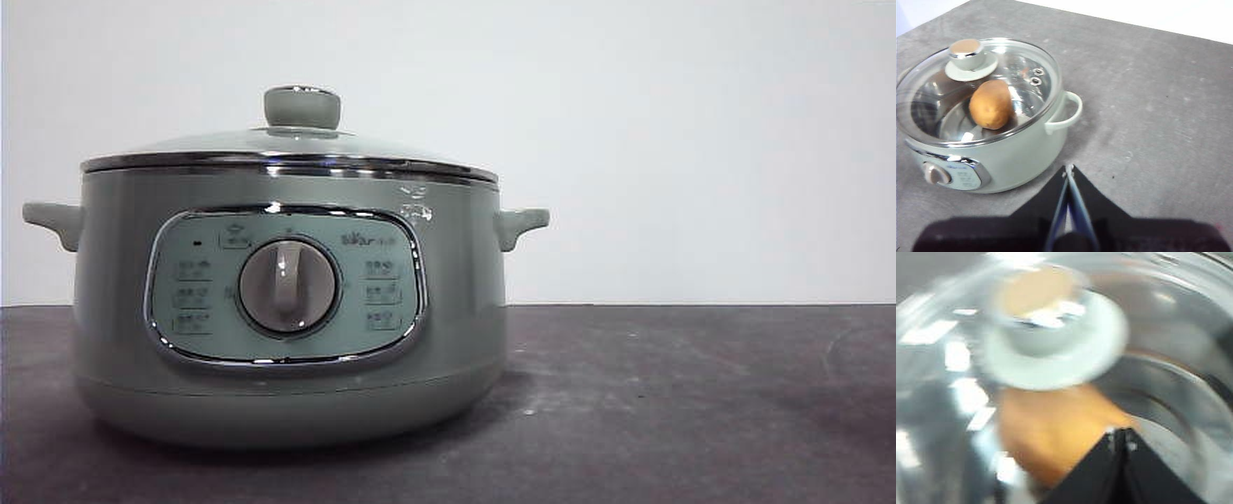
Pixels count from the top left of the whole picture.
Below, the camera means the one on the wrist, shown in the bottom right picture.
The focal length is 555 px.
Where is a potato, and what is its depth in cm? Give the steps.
Position in the image: (1056, 430)
Edge pixels: (1009, 453), (1094, 386)
Apparent size = √((1094 - 1009)² + (453 - 386)²) = 108 px
Physical size ≈ 5.6 cm
Distance = focal length × physical size / apparent size = 555 × 5.6 / 108 = 28.8 cm
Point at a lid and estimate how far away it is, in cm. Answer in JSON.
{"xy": [1075, 372], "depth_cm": 25.0}
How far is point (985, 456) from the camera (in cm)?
37.6
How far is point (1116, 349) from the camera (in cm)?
26.0
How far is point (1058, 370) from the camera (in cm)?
25.2
